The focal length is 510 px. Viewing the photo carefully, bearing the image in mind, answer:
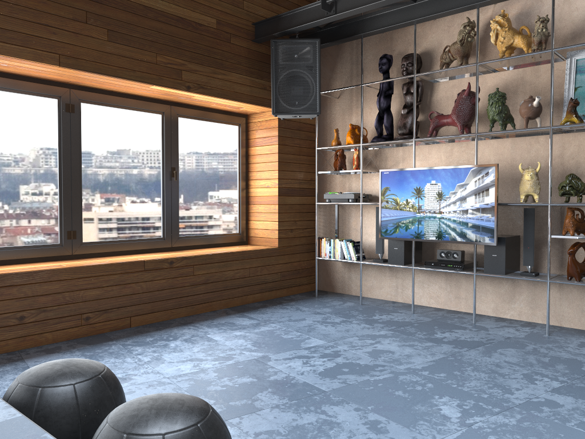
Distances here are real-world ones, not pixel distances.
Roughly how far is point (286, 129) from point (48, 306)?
288 centimetres

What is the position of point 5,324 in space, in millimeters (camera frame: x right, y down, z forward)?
(-1899, 702, 3359)

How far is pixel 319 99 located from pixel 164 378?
9.40ft

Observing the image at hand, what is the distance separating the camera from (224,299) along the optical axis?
4.75 metres

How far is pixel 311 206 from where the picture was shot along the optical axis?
567cm

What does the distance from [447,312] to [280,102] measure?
2.45 metres

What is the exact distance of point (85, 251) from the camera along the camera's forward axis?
13.8 ft

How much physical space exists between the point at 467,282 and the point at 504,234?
1.82ft

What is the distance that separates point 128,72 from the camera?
397cm

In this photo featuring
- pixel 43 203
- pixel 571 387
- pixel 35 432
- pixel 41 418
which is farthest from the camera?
pixel 43 203

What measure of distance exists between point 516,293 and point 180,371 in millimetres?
2903

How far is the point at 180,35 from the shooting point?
433 centimetres

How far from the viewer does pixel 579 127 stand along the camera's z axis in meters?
3.83

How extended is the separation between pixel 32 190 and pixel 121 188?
74cm

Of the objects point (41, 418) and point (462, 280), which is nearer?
point (41, 418)

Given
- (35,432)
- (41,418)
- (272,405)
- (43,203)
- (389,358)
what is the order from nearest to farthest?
(35,432), (41,418), (272,405), (389,358), (43,203)

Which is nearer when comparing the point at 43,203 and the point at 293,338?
the point at 293,338

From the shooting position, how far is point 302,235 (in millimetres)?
5566

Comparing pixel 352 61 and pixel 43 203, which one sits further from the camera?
pixel 352 61

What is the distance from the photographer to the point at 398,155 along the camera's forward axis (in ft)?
16.6

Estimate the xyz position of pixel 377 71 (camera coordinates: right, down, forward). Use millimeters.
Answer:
(869, -1502, 5191)

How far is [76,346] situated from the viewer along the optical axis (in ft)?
11.6

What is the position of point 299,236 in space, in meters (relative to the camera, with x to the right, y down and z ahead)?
(0.08, 0.20, 5.54)
